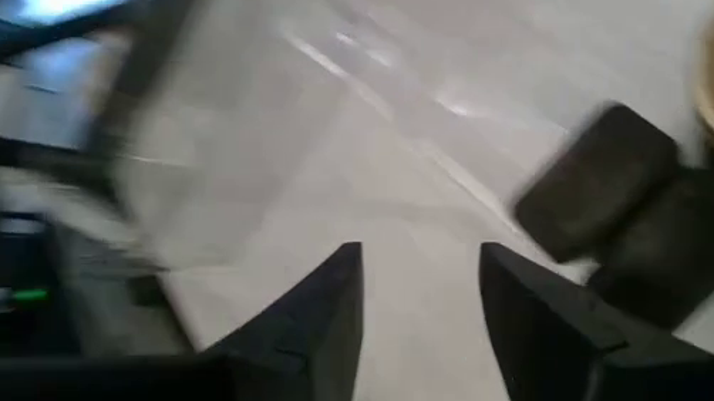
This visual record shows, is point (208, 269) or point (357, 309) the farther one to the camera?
point (208, 269)

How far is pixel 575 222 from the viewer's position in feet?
0.55

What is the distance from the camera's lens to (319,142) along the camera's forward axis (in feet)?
1.12

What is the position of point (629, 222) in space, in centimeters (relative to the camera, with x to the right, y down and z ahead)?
(10.1, 0.8, 16.5)

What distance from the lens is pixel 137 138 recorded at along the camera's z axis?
1.606 ft

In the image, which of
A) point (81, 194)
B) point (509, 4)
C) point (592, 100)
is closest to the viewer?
point (592, 100)

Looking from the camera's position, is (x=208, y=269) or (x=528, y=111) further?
(x=208, y=269)

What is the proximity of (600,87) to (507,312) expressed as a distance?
0.19 meters

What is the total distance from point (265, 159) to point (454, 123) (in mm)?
164

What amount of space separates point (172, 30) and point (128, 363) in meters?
0.50

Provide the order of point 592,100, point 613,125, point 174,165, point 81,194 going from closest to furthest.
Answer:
point 613,125, point 592,100, point 174,165, point 81,194

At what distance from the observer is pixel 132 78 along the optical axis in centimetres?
48.6

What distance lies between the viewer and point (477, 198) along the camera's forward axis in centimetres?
26.5

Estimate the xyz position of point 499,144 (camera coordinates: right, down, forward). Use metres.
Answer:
(0.082, -0.032, 0.259)

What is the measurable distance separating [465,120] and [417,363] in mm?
149

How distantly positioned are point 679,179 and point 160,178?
430 millimetres

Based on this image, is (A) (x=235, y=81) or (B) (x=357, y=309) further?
(A) (x=235, y=81)

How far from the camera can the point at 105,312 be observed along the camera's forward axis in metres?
0.49

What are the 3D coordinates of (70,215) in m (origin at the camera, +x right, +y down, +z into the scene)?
(-0.278, 0.014, 0.459)

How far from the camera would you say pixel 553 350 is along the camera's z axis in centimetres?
6.9

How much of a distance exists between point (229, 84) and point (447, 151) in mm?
224

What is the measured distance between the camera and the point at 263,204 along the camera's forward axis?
0.37 metres

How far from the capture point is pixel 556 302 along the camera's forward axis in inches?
2.82
